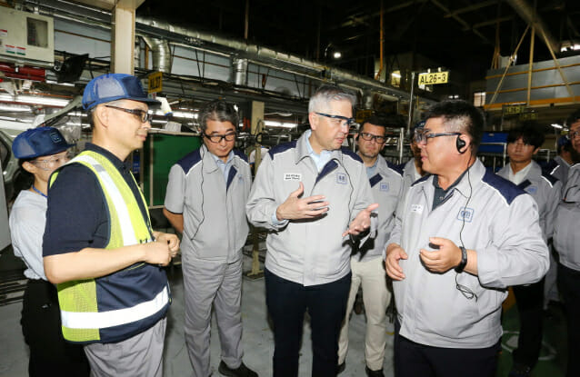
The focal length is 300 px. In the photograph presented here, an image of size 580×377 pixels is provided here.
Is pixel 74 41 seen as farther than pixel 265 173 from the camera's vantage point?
Yes

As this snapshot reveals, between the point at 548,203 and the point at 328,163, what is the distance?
2477 mm

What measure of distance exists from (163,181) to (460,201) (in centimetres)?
393

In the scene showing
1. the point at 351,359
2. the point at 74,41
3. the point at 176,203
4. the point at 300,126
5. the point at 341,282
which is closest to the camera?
the point at 341,282

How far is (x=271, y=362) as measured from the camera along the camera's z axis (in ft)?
8.82

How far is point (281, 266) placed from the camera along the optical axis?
1.83m

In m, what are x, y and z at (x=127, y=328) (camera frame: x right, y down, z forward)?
(-0.66, 0.57, 1.21)

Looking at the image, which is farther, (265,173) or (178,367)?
(178,367)

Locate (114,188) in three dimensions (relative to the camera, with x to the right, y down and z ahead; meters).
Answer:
(-0.71, 0.00, 1.20)

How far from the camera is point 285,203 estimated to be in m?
1.63

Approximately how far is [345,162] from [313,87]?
12.0 meters

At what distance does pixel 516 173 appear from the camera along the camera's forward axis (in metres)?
3.04

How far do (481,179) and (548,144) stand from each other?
9313mm

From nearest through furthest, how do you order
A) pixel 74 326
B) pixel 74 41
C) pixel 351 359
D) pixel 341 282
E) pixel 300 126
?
pixel 74 326 → pixel 341 282 → pixel 351 359 → pixel 300 126 → pixel 74 41

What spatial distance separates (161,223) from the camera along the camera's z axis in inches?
165

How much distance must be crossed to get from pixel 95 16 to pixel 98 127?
65.0 inches

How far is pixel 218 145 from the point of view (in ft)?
7.78

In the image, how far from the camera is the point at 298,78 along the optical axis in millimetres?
12047

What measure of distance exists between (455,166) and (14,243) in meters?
2.36

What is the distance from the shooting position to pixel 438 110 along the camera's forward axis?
1.49 meters

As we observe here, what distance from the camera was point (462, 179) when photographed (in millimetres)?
1421

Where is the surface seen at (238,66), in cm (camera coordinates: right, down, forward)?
(-103, -244, 592)

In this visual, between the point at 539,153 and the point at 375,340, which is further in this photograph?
the point at 539,153
